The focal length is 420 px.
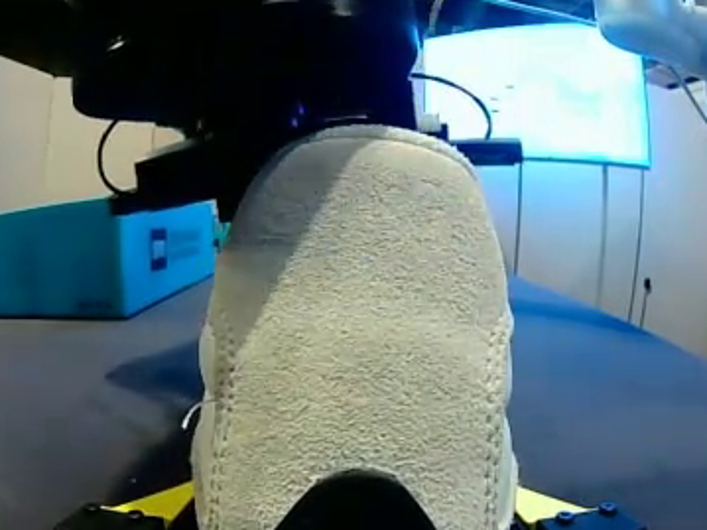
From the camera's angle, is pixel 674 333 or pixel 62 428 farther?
pixel 674 333

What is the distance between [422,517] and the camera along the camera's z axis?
0.212 ft

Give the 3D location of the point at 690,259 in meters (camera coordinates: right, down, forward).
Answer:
(2.069, -0.130, 1.959)

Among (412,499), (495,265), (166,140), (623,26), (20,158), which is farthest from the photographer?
(166,140)

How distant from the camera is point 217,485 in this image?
7.5cm

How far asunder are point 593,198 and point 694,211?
0.795m

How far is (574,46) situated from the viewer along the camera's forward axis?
1441 millimetres

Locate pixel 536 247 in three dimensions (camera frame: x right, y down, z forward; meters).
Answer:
(1.006, -0.122, 2.149)

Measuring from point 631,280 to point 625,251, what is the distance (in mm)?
180

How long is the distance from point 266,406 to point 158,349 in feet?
0.970

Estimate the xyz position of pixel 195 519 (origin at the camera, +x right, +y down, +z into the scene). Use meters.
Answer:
(-0.040, 0.061, 0.083)

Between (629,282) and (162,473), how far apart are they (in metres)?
2.594

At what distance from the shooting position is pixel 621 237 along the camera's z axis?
6.860 ft

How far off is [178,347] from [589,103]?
5.757 feet

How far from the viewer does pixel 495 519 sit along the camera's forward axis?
74mm

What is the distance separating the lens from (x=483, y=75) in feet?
5.683

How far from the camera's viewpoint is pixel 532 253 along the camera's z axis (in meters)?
2.160

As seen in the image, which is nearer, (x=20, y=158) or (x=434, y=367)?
(x=434, y=367)

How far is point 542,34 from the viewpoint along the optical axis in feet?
4.981

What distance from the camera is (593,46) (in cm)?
138.8

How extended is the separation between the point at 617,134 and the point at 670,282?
123.0cm

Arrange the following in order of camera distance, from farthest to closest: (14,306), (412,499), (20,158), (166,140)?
1. (166,140)
2. (20,158)
3. (14,306)
4. (412,499)
